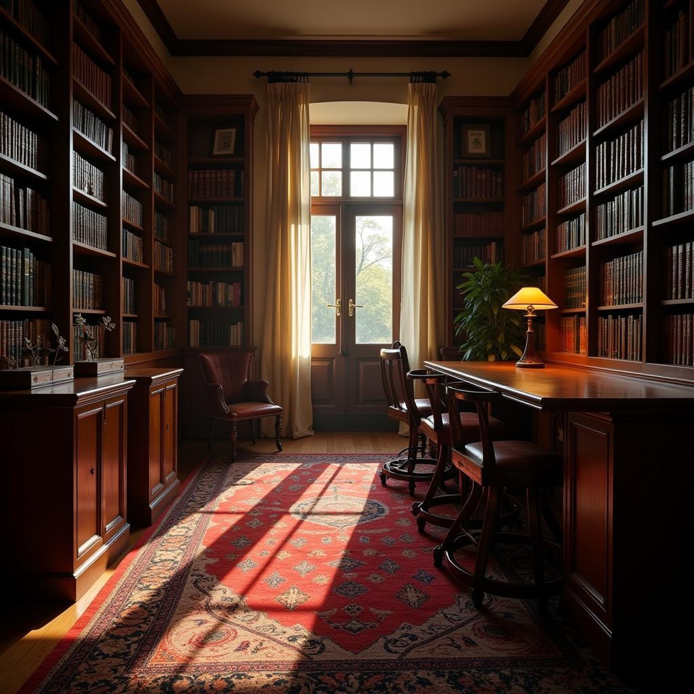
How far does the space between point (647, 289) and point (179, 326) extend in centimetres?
423

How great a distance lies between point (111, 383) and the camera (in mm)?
2959

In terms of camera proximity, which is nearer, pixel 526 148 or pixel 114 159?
pixel 114 159

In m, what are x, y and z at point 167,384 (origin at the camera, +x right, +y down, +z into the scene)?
(-1.16, 0.24, 3.88)

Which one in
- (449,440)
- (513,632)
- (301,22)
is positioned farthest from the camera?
(301,22)

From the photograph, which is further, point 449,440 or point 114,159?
point 114,159

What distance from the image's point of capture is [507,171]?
5.90 m

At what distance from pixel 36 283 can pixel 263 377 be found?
2923 millimetres

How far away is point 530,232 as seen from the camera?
231 inches

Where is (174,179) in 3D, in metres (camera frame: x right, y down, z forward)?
(-1.71, -1.66, 5.95)

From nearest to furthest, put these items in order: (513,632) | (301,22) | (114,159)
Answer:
(513,632) < (114,159) < (301,22)

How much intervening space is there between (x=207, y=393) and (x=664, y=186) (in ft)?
12.5

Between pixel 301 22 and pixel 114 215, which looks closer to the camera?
pixel 114 215

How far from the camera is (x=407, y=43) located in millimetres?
6004

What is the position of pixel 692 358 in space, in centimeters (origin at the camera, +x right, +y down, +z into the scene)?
(174, 6, 302)

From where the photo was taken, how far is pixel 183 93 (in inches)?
239

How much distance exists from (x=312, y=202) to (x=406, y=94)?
146cm

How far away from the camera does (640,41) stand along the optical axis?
3539 millimetres

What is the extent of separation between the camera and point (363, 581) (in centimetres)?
270

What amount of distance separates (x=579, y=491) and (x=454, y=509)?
1.57m

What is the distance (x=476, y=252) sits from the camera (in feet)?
20.0

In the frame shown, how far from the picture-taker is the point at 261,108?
6.14 meters

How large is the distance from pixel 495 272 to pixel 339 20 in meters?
2.77
